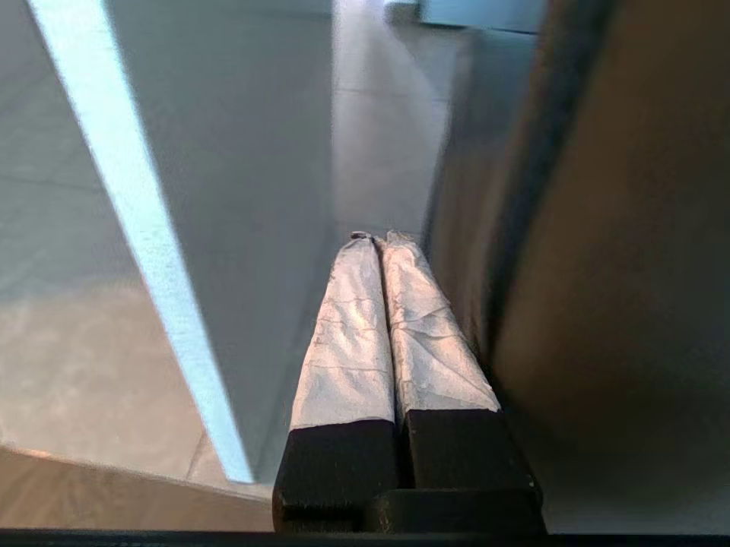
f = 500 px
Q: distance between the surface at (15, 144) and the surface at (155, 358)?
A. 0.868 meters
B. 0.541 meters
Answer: A
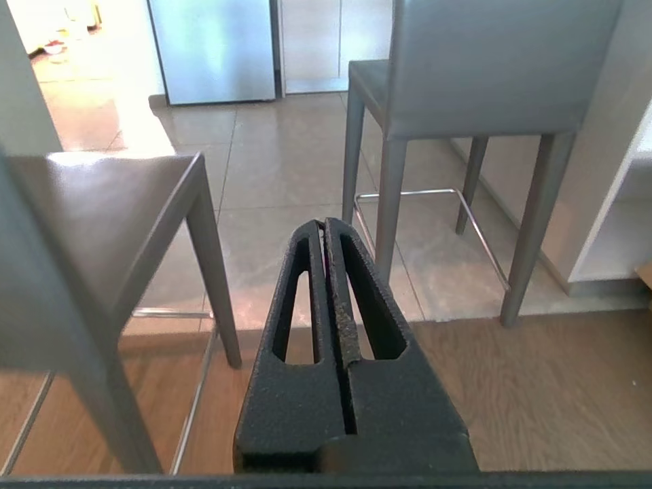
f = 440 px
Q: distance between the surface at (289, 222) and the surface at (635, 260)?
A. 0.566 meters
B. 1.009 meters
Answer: B
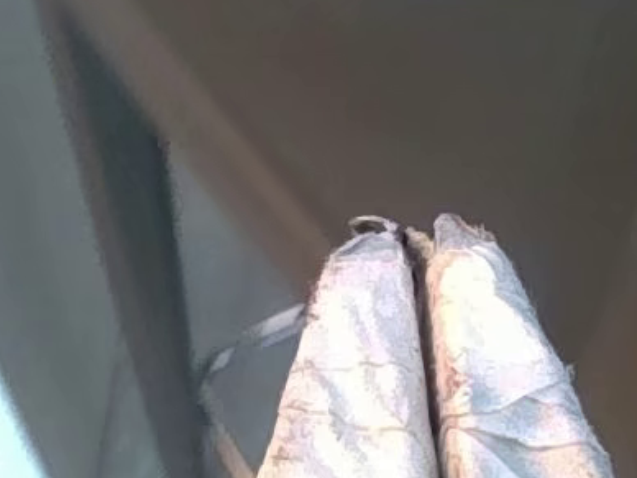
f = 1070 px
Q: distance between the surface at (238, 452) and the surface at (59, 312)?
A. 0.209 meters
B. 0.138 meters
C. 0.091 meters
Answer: A
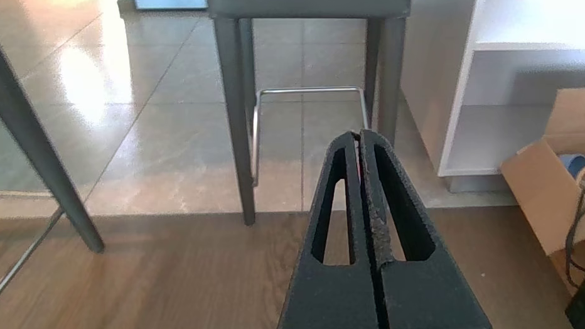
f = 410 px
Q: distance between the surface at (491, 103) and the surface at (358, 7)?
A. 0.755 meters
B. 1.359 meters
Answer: A
